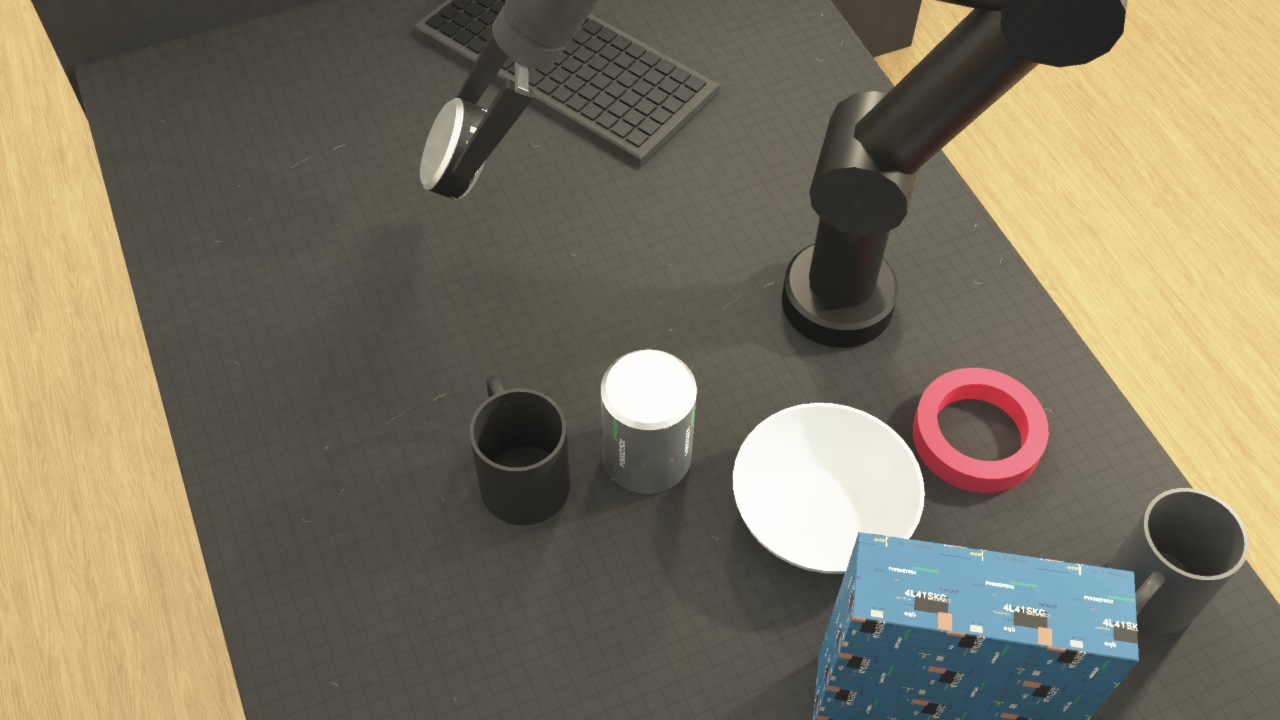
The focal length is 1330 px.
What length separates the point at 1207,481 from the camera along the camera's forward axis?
2016mm

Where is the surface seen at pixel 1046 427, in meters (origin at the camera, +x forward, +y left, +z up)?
(1.104, -0.338, -0.056)

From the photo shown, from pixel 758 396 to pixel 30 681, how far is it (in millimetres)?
1228

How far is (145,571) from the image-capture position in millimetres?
1917

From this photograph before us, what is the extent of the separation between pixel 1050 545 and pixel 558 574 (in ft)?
1.30

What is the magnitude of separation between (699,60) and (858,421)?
47.5cm

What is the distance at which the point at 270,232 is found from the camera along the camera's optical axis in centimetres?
124.4

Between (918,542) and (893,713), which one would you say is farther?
(893,713)

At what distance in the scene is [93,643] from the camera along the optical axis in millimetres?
1855

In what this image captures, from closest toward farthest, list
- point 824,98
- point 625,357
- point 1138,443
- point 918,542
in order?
1. point 918,542
2. point 625,357
3. point 1138,443
4. point 824,98

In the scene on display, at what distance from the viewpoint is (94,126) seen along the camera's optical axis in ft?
4.33

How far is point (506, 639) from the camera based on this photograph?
1.02 metres

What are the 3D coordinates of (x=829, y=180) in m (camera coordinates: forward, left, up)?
(1.015, -0.145, 0.137)

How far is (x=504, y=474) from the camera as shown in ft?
3.31

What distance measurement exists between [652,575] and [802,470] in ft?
0.51

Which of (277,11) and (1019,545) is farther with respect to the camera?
(277,11)

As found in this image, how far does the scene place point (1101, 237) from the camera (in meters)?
2.28
